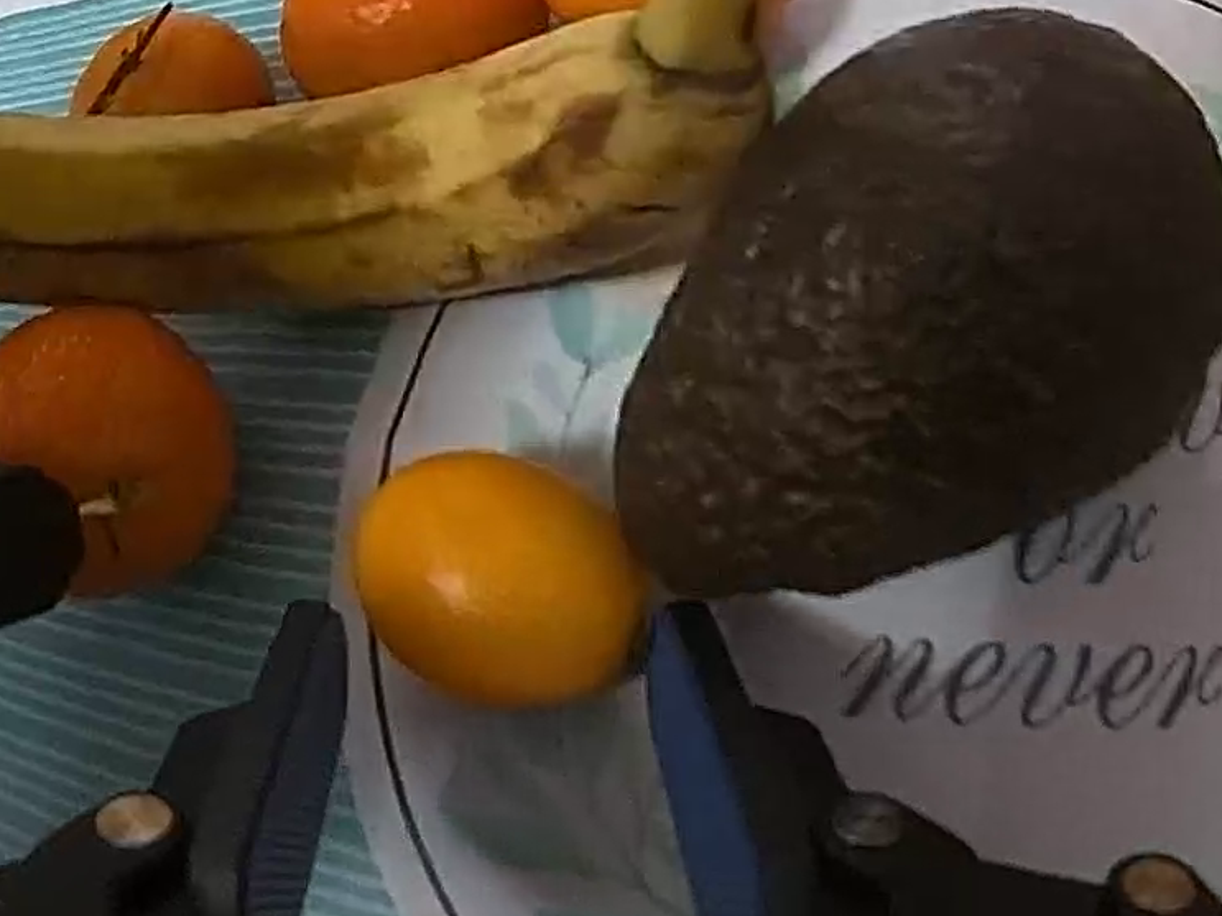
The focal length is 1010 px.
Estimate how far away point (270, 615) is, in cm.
14.9
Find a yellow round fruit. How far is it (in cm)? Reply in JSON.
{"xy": [495, 581], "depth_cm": 11.1}
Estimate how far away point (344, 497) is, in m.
0.153
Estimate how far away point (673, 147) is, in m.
0.109
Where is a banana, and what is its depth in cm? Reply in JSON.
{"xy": [578, 150], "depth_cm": 11.3}
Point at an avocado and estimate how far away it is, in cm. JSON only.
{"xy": [953, 298], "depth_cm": 8.5}
